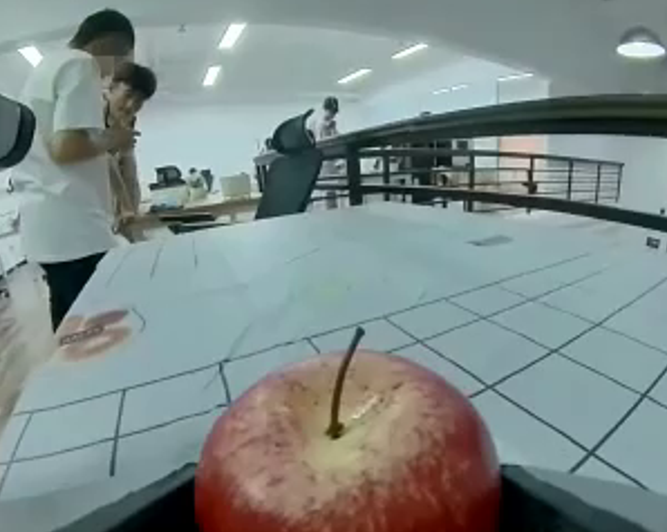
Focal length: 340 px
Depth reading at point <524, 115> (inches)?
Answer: 27.2 in
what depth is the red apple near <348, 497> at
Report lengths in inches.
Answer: 2.1 in
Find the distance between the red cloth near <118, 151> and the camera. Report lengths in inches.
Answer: no red cloth in view
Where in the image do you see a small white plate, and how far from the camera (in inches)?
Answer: not visible
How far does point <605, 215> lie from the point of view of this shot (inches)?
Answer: 23.4 in
